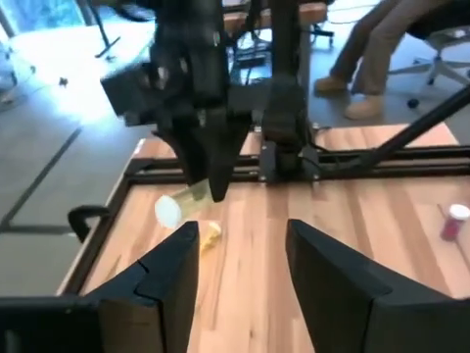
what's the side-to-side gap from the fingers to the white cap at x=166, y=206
To line the gripper up with the white cap at x=166, y=206, it needs to move 4.7 centimeters left.
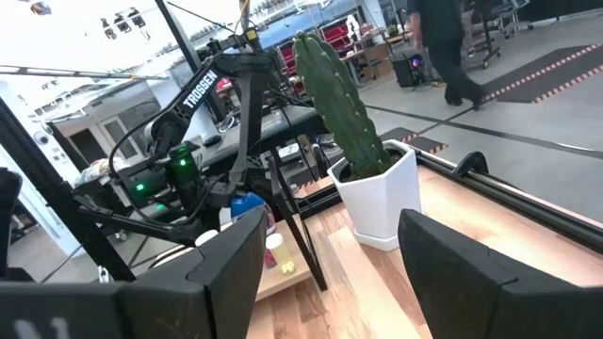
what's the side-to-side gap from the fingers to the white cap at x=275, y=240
To line the gripper up with the white cap at x=275, y=240, it needs to move 5.4 centimeters left.
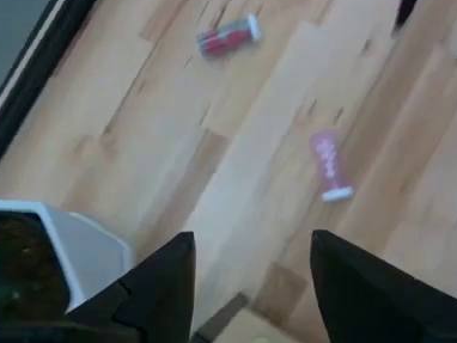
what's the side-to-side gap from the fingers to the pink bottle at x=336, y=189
To line the gripper up with the pink bottle at x=336, y=189, it needs to move 9.7 centimeters right.
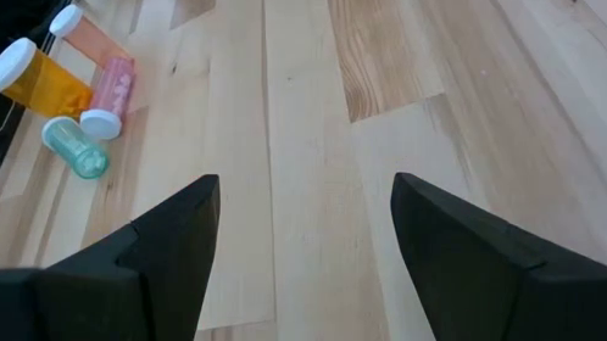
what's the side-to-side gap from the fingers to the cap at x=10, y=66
To line the gripper up with the cap at x=10, y=66, it needs to move 19.3 centimeters left.
